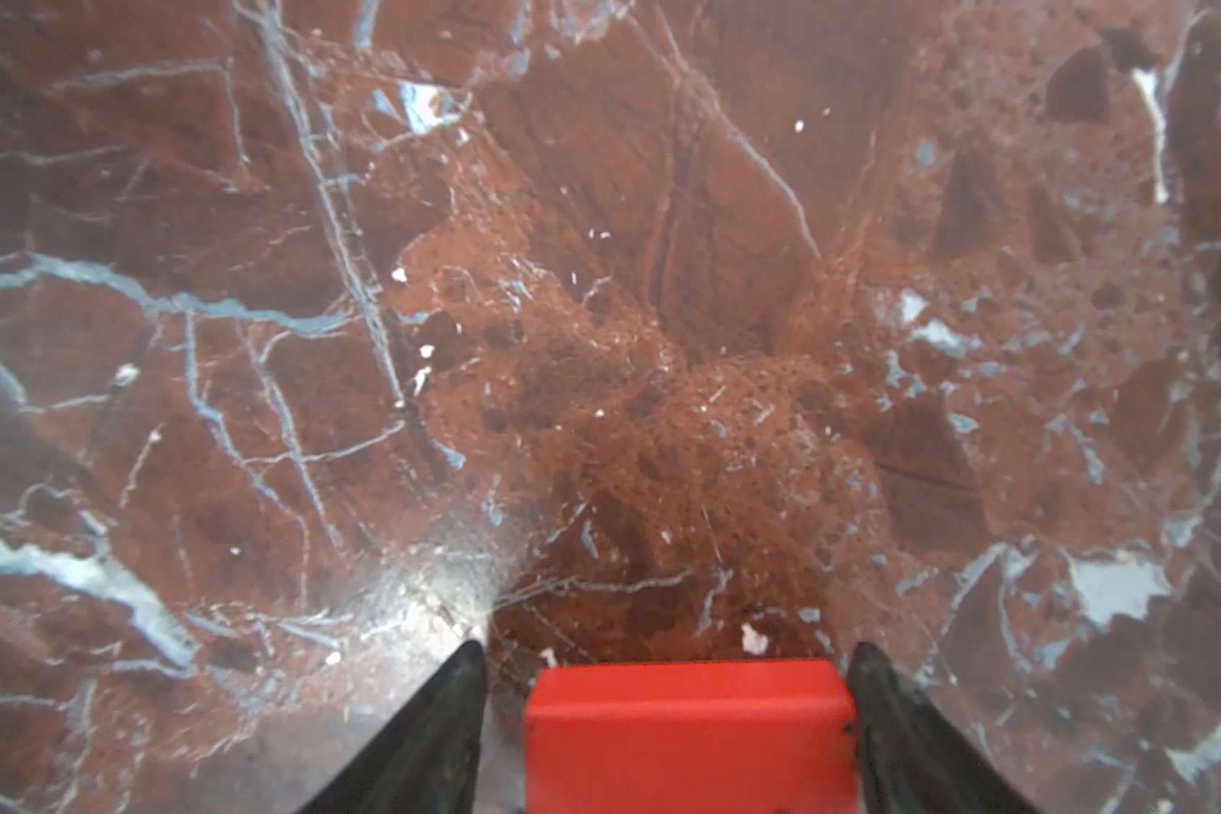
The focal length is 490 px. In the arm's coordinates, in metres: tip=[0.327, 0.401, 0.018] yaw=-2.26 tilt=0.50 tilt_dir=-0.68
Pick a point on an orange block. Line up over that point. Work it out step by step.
Orange block: pixel (719, 737)
Where the gripper would land: (655, 665)
Gap right in the picture ≈ 0.011 m
Gap up in the picture ≈ -0.007 m
Picture right, in the arm's axes = (cos(yaw), sin(yaw)) = (cos(-2.26), sin(-2.26)) = (-0.636, -0.772)
Picture up, in the arm's axes = (-sin(yaw), cos(yaw)) = (0.772, -0.636)
Move = gap right × picture right + gap up × picture up = 0.011 × (-0.636, -0.772) + (-0.007) × (0.772, -0.636) = (-0.012, -0.004) m
New position = tip + move = (0.327, 0.401) + (-0.012, -0.004) = (0.315, 0.397) m
Distance to move = √((-0.012)² + (-0.004)²) = 0.013 m
Lined up before moving (within 0.02 m)? 0.013 < 0.02, so yes
